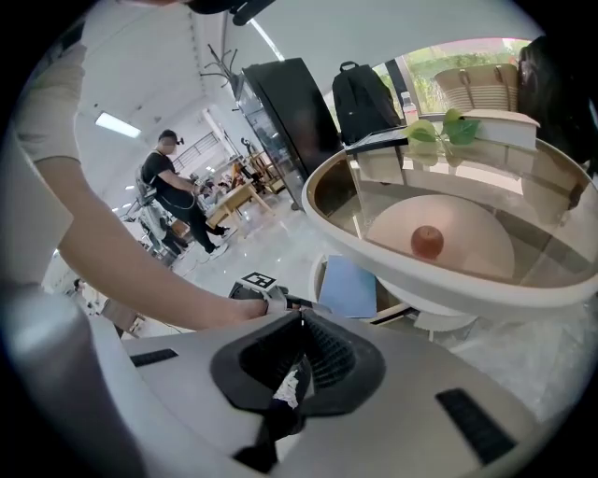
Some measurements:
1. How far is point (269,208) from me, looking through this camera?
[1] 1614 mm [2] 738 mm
1
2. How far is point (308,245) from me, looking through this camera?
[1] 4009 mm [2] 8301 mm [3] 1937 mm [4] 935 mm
4
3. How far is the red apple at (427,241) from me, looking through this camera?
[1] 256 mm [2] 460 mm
1
